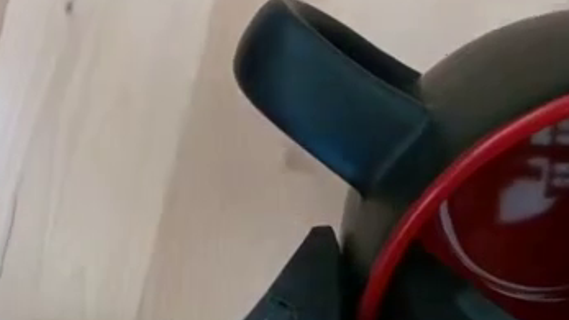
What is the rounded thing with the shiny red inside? A mug
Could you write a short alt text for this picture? A dark mug with a glossy red interior seen close up on a pale wooden surface.
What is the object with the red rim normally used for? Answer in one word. Drinking
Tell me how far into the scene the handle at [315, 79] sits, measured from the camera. 3 inches
